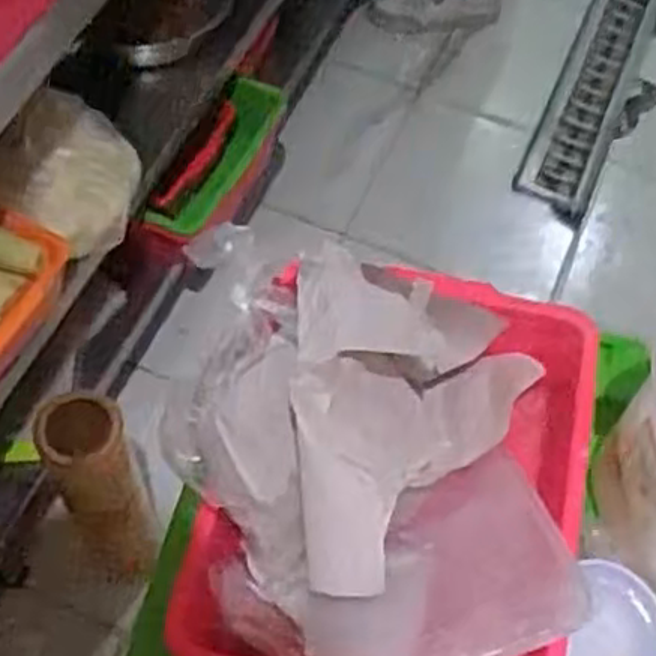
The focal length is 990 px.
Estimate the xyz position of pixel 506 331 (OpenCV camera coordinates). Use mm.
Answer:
(130, 2, 721)

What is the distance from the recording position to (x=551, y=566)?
607 millimetres

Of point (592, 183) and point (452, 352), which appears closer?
point (452, 352)

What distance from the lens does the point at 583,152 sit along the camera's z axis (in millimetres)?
2140

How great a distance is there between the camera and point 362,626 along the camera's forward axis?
0.641m

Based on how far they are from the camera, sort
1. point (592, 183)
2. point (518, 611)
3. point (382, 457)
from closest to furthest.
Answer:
1. point (518, 611)
2. point (382, 457)
3. point (592, 183)

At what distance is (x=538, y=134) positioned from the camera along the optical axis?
2143 millimetres

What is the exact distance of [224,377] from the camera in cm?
63.1

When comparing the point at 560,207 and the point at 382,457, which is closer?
the point at 382,457

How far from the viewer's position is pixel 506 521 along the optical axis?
2.149 feet

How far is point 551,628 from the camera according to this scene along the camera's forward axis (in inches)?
22.39

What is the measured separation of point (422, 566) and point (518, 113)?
64.85 inches

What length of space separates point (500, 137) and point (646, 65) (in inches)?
15.76

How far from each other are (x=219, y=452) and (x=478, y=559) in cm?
18.1

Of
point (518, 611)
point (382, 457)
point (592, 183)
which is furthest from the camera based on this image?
point (592, 183)

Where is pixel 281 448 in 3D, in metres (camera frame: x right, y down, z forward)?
(-0.031, 0.079, 0.656)

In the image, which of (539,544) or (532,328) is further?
(532,328)

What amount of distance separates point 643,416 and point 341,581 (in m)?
0.228

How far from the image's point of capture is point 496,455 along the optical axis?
0.688m

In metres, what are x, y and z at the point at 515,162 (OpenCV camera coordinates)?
(0.411, -0.361, 2.167)

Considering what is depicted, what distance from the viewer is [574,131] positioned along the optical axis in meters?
2.181

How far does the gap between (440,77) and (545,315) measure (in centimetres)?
165.6

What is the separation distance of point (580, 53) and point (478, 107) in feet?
0.946
